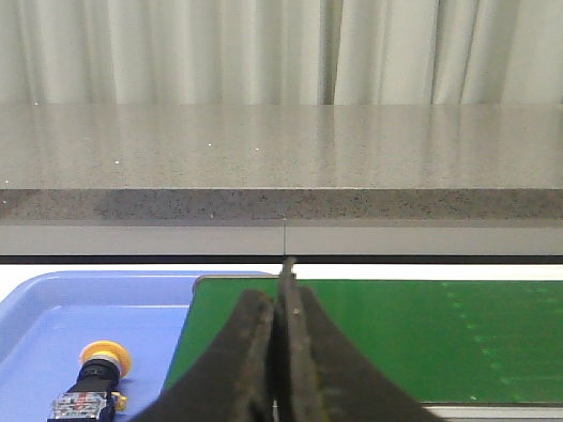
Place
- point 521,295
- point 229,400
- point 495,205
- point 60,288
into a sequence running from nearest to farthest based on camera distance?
point 229,400 → point 521,295 → point 60,288 → point 495,205

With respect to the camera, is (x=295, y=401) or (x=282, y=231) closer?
(x=295, y=401)

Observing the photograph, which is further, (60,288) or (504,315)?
(60,288)

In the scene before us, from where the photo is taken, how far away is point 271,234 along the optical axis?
62.8cm

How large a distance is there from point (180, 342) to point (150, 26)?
0.937 metres

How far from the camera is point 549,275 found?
23.82 inches

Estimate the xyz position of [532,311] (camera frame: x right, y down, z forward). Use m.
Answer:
(0.187, 0.075, 0.397)

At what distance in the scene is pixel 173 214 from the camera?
2.004 ft

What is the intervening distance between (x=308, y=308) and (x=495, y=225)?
56.5 centimetres

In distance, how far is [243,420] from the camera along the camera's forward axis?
6.7cm

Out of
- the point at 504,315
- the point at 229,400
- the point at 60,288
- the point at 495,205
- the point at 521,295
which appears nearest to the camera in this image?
the point at 229,400

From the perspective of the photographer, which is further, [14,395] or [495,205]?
[495,205]

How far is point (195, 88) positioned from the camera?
1196 millimetres

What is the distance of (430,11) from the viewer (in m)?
1.125

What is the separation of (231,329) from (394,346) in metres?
0.284

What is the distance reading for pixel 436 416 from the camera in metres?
0.068

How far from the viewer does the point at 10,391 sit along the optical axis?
415mm

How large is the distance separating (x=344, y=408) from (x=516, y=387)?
0.293 m

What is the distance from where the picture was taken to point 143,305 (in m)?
0.532

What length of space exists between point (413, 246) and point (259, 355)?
1.852 ft

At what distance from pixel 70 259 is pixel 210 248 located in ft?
0.563

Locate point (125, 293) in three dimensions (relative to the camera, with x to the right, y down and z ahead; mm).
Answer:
(-157, 83, 532)

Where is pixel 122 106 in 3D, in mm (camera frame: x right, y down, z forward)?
(-355, -234, 1166)
